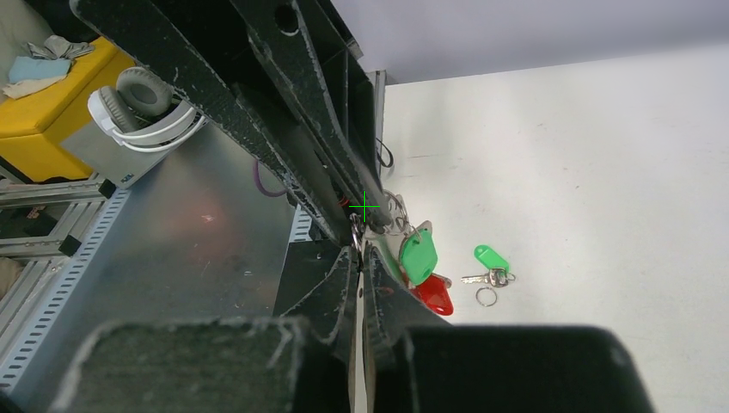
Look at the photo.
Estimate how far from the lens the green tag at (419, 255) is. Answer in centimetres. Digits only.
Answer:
18.9
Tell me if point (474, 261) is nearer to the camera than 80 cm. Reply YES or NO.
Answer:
YES
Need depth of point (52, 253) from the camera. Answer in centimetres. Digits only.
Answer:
59.3
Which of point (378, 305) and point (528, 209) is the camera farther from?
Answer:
point (528, 209)
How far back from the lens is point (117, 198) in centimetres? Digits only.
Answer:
66.9
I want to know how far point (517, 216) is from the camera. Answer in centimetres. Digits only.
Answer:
48.8
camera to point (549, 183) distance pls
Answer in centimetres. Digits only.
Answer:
51.0
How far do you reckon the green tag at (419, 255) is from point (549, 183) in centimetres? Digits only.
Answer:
39.8
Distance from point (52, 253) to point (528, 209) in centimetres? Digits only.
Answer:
73.2
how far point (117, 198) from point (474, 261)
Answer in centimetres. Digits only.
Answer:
62.8
